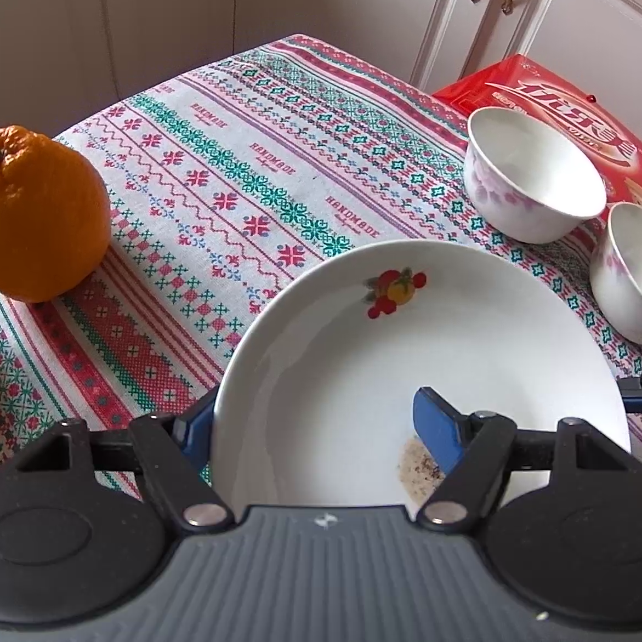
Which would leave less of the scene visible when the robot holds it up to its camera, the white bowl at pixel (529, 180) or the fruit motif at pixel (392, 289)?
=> The white bowl.
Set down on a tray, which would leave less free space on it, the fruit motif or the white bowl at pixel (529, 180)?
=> The white bowl.
